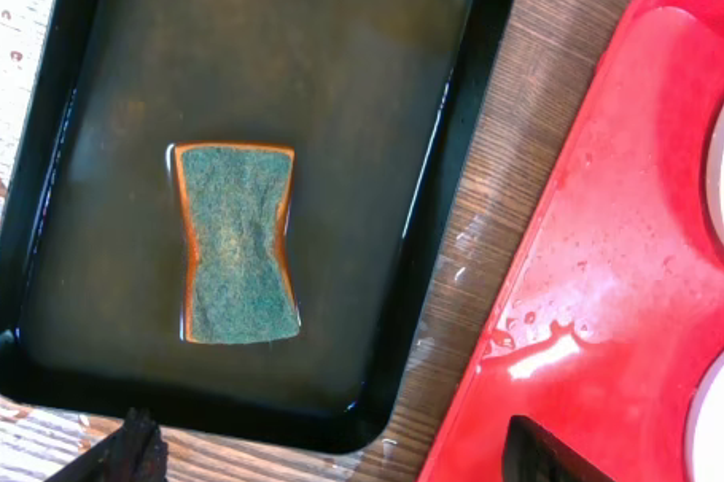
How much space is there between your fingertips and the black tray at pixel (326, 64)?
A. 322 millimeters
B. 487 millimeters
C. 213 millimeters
C. 213 millimeters
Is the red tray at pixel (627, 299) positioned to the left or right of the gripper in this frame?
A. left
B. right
B. right
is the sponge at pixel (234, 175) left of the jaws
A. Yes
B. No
A. Yes
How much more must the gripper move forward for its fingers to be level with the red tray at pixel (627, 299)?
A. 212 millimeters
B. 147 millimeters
A. 212 millimeters
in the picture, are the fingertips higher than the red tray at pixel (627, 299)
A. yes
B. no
B. no
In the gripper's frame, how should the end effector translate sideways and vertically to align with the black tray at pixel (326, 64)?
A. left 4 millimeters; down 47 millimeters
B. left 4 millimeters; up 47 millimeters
B. left 4 millimeters; up 47 millimeters
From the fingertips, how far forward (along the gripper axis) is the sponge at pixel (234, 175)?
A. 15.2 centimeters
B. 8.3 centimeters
A. 15.2 centimeters
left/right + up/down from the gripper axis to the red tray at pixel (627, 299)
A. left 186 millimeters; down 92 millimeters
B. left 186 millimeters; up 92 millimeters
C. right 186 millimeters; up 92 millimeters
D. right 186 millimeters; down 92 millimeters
D. right 186 millimeters; down 92 millimeters
